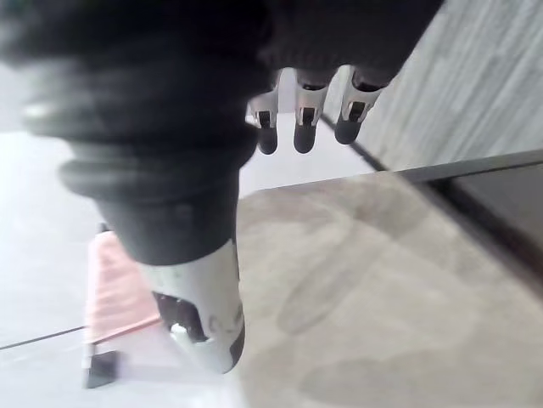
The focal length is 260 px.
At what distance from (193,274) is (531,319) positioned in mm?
151

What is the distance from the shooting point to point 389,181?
188 millimetres

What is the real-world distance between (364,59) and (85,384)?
73.9 cm

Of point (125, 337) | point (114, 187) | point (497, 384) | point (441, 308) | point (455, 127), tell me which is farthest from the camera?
point (455, 127)

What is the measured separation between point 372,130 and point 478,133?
418mm

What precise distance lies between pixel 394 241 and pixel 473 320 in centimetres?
4.9

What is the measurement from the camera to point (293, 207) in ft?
0.533

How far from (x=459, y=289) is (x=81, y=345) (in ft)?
2.444

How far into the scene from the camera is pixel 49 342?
1.947ft

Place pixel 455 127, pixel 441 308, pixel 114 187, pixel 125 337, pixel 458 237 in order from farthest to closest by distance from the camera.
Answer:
1. pixel 455 127
2. pixel 125 337
3. pixel 458 237
4. pixel 441 308
5. pixel 114 187

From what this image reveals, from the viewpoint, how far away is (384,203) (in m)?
0.168

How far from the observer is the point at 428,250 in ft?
0.462

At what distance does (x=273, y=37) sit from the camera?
0.186 ft

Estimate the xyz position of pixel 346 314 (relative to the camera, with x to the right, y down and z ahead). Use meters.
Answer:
(0.037, 0.045, 0.113)

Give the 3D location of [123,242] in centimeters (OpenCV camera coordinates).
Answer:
(-3.4, 0.7, 6.2)

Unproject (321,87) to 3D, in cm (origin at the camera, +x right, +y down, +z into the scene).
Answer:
(2.9, -6.3, 12.9)

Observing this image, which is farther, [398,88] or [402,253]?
[398,88]

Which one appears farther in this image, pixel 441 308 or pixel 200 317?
pixel 441 308

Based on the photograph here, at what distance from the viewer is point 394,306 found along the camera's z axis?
117 millimetres

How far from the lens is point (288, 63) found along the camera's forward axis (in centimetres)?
6.7

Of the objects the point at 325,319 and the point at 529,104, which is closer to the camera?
the point at 325,319

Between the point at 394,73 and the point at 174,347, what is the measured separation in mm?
612

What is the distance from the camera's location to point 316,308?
0.377 ft
